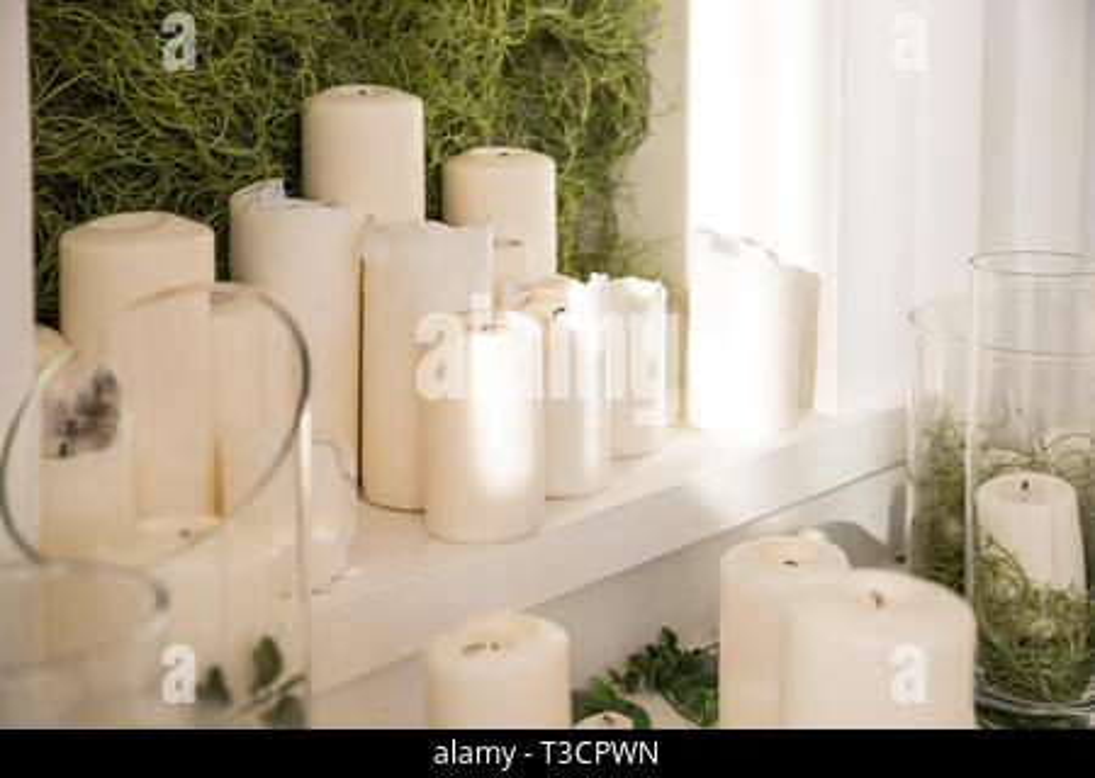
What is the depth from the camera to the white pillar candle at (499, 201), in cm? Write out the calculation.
Opposite edges: (531, 150), (532, 275)
Real size parallel to the image plane ≈ 7.7 cm
Size in the image = √((532 − 531)² + (275 − 150)²) = 125 px
Focal length ≈ 1970 px
Depth = focal length × real size ÷ size in the image = 1970 × 7.7 ÷ 125 = 121.4 cm
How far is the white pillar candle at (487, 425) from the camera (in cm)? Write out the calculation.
Opposite edges: (478, 309), (480, 544)
Real size parallel to the image plane ≈ 13.0 cm
Size in the image = √((480 − 478)² + (544 − 309)²) = 235 px
Depth = focal length × real size ÷ size in the image = 1970 × 13.0 ÷ 235 = 109.0 cm
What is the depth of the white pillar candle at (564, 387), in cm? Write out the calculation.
Opposite edges: (547, 275), (595, 492)
Real size parallel to the image plane ≈ 13.0 cm
Size in the image = √((595 − 547)² + (492 − 275)²) = 222 px
Depth = focal length × real size ÷ size in the image = 1970 × 13.0 ÷ 222 = 115.4 cm
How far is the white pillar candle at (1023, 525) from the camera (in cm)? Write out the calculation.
Opposite edges: (1036, 472), (1036, 588)
Real size parallel to the image plane ≈ 6.7 cm
Size in the image = 588 − 472 = 116 px
Depth = focal length × real size ÷ size in the image = 1970 × 6.7 ÷ 116 = 113.8 cm
